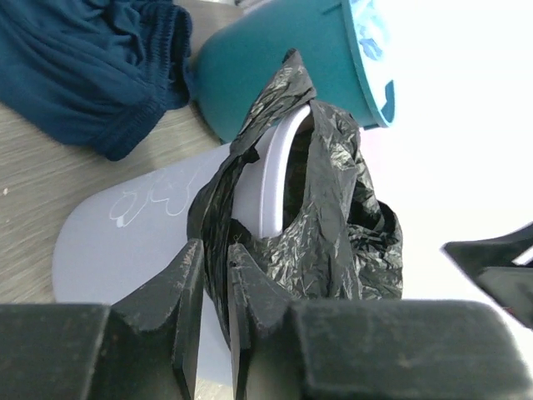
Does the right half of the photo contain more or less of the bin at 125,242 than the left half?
less
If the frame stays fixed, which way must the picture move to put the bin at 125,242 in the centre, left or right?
right
